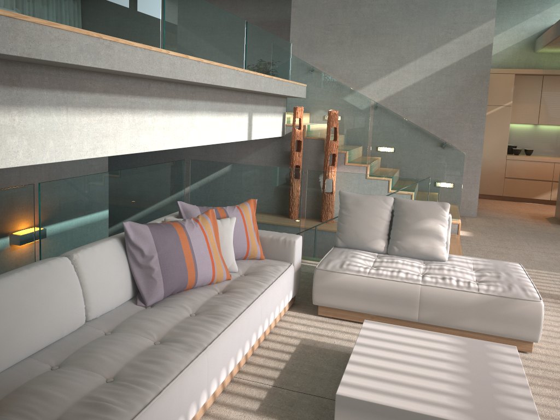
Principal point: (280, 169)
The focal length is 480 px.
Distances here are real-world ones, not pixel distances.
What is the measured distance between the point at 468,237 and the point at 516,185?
12.0 feet

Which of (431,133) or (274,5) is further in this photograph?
(274,5)

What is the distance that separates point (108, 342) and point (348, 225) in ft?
7.78

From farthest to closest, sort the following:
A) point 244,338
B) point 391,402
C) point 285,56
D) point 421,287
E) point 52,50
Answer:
point 285,56 > point 421,287 > point 244,338 > point 52,50 > point 391,402

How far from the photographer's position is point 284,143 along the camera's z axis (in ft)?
23.8

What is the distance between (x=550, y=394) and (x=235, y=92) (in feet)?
13.0

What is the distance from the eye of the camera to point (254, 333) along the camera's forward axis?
299 centimetres

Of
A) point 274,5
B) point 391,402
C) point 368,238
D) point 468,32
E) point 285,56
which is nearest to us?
point 391,402

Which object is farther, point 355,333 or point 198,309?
point 355,333

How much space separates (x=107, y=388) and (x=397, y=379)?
1393mm

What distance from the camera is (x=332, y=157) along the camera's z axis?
6999 mm

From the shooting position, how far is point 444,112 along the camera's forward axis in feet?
25.7

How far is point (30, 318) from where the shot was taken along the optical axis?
7.32 feet

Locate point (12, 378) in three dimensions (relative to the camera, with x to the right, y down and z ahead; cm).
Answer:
(-114, 89, 206)

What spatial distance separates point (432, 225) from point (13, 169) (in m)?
3.92

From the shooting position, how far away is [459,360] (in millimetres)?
2666

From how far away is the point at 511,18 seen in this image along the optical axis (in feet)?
32.0

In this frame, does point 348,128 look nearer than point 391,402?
No

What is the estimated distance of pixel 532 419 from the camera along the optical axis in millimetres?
2165

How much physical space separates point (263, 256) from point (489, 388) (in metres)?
1.86

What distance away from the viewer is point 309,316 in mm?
3752

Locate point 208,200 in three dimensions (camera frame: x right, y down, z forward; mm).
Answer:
(-814, 357, 5471)

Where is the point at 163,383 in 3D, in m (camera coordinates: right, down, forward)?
(-0.50, 0.91, 2.06)
